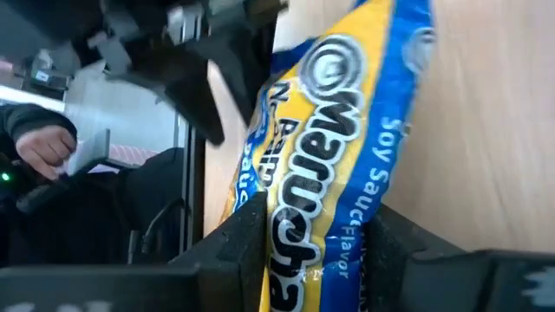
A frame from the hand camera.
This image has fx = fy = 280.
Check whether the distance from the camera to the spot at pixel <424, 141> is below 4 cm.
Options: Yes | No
No
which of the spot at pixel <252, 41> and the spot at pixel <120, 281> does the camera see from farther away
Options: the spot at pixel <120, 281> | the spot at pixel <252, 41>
the spot at pixel <252, 41>
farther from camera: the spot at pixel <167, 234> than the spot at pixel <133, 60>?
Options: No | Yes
Yes
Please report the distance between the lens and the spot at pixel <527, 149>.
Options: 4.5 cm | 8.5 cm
8.5 cm
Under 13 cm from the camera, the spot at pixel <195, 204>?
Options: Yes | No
No
